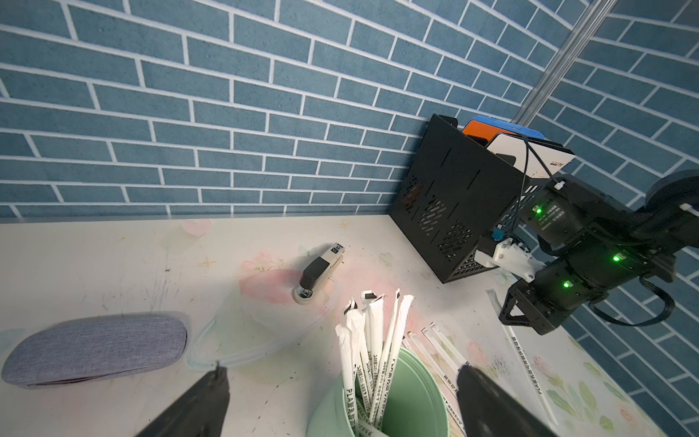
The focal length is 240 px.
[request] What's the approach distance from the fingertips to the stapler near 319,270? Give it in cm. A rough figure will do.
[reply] 29
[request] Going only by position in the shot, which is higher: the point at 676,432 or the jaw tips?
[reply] the jaw tips
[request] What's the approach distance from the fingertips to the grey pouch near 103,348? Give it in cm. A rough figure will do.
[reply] 14
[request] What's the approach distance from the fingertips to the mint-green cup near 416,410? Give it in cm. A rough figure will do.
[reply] 8
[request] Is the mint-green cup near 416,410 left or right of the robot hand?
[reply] right
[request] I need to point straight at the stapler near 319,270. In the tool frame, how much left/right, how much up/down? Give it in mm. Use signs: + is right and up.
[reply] [-39, -159]
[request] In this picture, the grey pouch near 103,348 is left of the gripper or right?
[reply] left
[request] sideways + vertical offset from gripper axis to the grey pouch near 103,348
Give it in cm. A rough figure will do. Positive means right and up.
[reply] [-28, -16]
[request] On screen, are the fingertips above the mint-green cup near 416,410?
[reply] yes
